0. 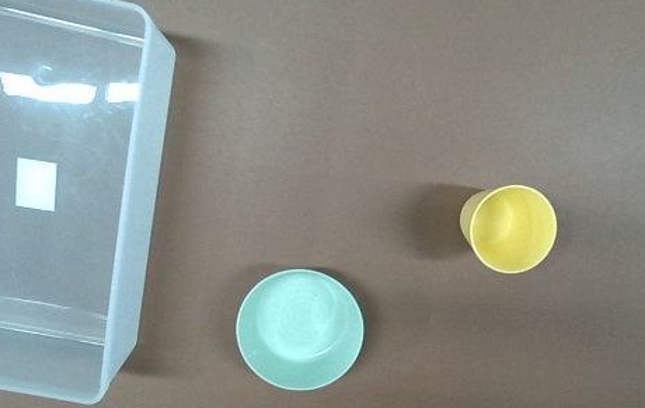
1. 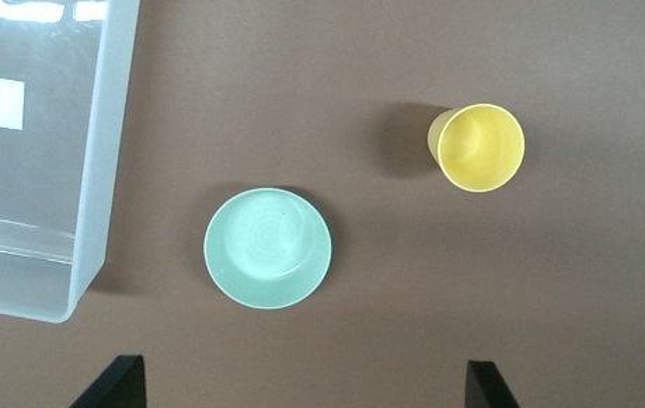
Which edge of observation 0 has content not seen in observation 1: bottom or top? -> top
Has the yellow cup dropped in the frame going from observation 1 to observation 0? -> yes
